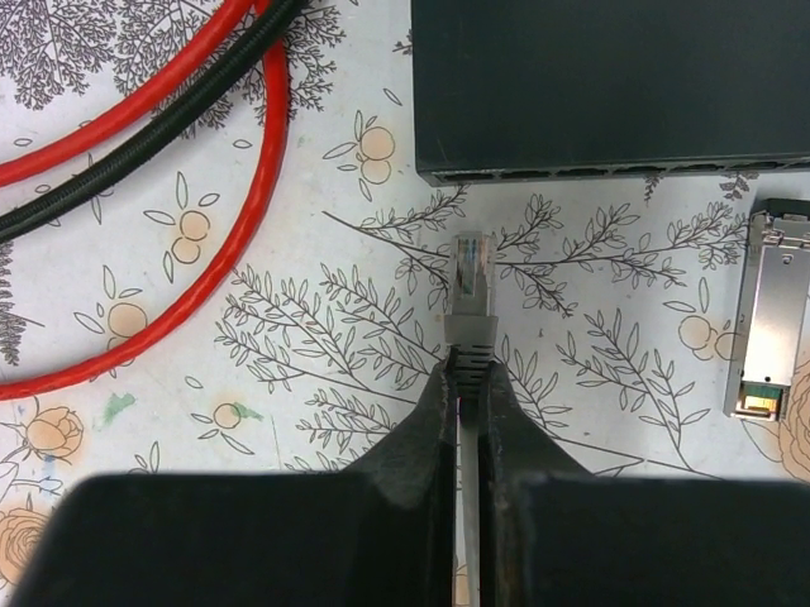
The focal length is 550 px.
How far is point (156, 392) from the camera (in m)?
0.168
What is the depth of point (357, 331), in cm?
16.2
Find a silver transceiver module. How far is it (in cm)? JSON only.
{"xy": [781, 239], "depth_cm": 14.0}
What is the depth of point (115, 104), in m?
0.164
